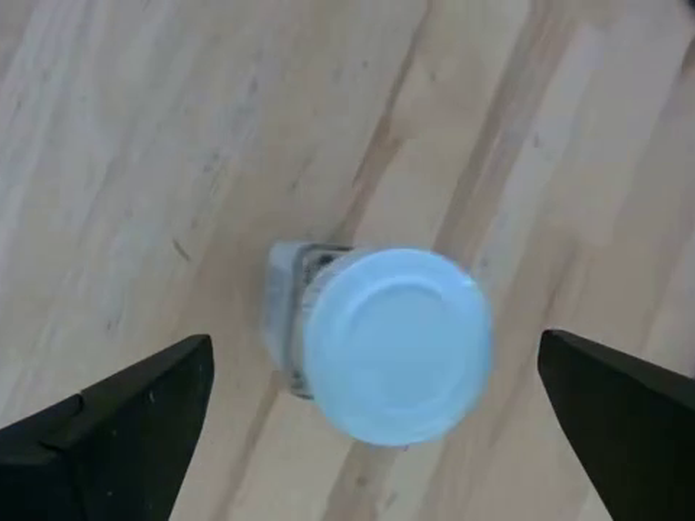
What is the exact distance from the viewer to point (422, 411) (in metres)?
0.105

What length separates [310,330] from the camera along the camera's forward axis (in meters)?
0.100

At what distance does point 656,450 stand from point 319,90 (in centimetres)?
17.6

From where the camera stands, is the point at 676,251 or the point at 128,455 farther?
the point at 676,251

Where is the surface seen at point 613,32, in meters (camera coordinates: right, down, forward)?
(0.136, -0.117, 0.244)

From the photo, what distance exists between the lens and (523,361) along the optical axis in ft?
0.787

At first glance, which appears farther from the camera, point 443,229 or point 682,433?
point 443,229

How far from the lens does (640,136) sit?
25.2 centimetres

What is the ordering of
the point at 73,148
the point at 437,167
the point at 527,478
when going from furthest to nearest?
the point at 527,478
the point at 437,167
the point at 73,148

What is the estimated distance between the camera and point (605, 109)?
0.805 feet

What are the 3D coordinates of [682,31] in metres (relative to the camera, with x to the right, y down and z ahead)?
(0.179, -0.122, 0.256)

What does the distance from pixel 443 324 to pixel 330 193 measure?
0.374 feet

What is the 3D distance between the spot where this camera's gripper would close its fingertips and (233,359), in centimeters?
10.7

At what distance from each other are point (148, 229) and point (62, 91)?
6.1cm

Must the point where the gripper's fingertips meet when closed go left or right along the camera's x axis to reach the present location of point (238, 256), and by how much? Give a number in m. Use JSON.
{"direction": "left", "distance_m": 0.052}

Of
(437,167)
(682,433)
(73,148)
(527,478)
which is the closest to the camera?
(682,433)

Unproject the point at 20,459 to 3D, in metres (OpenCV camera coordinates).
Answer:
(-0.038, 0.023, 0.053)

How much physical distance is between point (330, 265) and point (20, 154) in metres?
0.142

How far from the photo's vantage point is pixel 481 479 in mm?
237

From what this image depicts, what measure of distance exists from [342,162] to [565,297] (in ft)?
0.444

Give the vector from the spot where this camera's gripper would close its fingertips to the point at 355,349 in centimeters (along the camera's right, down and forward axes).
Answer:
(-0.4, -0.1, -0.8)

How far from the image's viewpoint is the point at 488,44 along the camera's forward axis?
225mm

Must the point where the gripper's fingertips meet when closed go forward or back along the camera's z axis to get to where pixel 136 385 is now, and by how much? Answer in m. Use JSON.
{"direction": "back", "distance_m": 0.034}

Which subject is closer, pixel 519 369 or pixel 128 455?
pixel 128 455

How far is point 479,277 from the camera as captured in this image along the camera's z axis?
0.230 meters

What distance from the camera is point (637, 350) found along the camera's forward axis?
10.24 inches

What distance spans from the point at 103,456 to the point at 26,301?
0.469 ft
